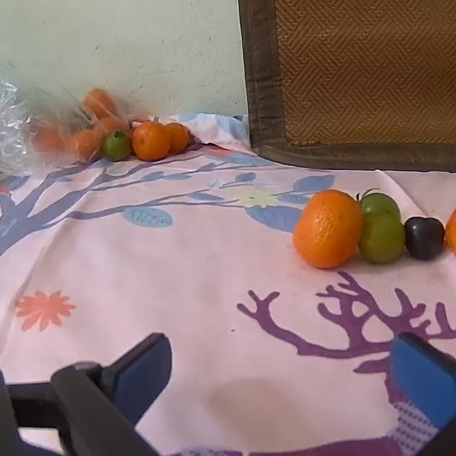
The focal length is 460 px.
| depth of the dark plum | 9.9 inches. |
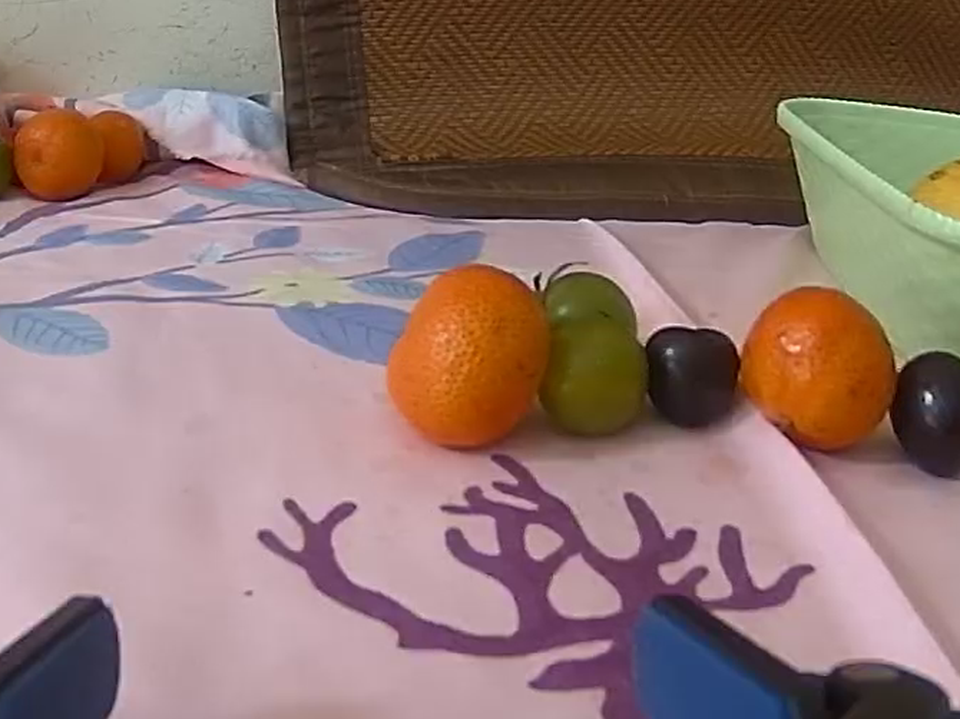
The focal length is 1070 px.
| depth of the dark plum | 10.0 inches. |
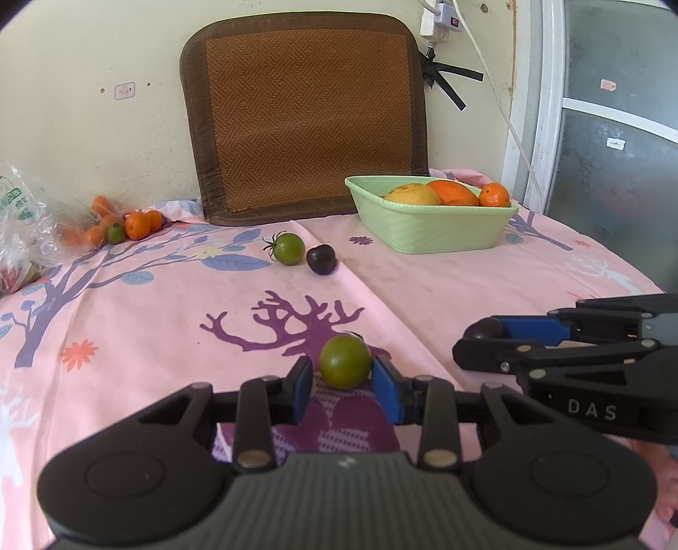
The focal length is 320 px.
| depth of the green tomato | 5.8 inches. |
